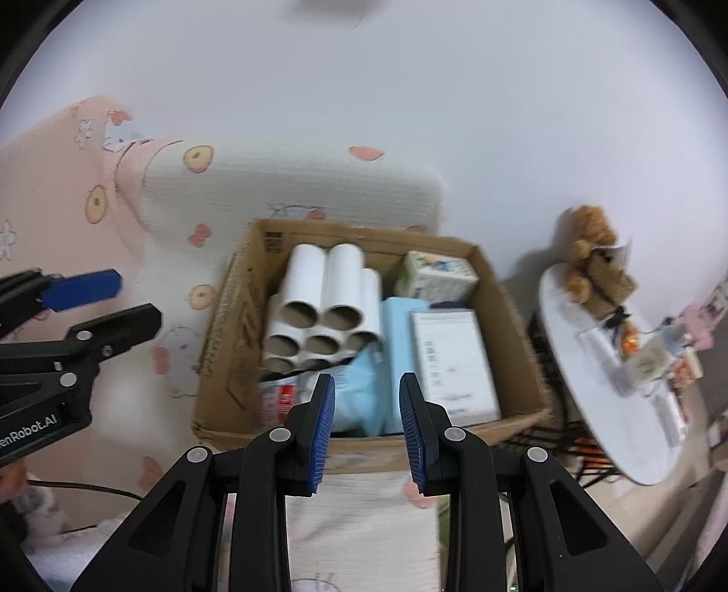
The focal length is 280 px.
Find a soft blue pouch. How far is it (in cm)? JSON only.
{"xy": [360, 391], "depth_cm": 27.3}
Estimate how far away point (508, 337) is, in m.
0.274
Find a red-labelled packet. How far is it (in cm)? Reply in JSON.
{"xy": [279, 398], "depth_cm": 26.1}
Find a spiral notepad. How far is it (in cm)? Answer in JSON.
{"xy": [450, 360], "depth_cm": 27.7}
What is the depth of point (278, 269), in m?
0.344
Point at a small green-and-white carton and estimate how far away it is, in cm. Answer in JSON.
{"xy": [437, 278], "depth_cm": 32.3}
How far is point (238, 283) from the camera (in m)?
0.238
